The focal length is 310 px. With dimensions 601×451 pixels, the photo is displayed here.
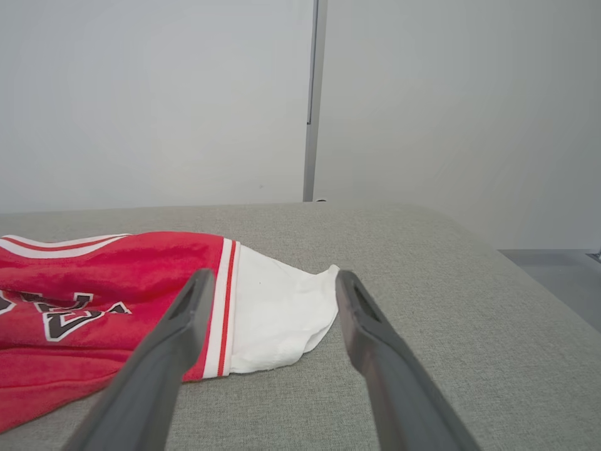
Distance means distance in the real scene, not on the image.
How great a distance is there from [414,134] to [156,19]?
0.58 m

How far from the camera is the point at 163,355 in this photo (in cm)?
6.9

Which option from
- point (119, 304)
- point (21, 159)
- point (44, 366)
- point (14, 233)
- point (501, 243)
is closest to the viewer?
point (44, 366)

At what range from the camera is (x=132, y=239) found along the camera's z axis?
253 millimetres

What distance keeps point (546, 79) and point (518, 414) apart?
2.561 ft

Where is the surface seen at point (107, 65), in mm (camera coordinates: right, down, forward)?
(-359, -299, 531)

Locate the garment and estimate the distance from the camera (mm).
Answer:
(59, 294), 209 mm

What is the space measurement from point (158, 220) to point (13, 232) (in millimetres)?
188

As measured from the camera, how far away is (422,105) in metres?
0.69

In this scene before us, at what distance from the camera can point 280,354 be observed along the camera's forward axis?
213 mm

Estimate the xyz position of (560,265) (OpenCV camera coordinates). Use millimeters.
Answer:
(834, 128, 1046)

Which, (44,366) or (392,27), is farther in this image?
(392,27)

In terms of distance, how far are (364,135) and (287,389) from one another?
0.60 meters

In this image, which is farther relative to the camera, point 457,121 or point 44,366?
point 457,121

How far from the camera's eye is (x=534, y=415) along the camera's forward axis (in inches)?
8.21

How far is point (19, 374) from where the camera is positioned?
16.7 cm

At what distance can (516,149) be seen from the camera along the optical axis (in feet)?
2.56

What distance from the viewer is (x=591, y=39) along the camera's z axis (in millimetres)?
680
